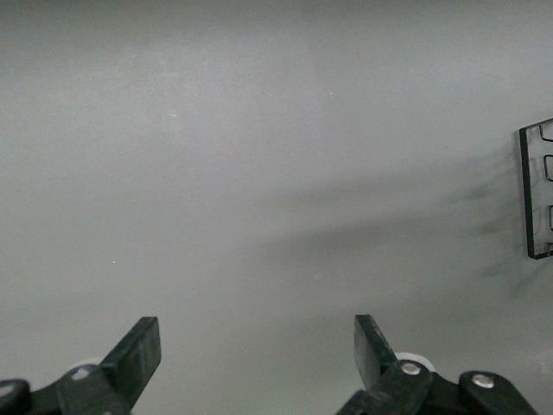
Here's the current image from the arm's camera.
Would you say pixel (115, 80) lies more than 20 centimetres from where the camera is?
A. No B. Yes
B
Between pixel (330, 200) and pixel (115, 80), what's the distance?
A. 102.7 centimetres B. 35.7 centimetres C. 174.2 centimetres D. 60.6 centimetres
B
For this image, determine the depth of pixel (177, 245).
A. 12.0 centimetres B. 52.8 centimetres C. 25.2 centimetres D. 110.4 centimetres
B
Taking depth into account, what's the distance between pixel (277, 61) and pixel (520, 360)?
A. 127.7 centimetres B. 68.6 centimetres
B
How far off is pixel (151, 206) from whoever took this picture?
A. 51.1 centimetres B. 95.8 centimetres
A
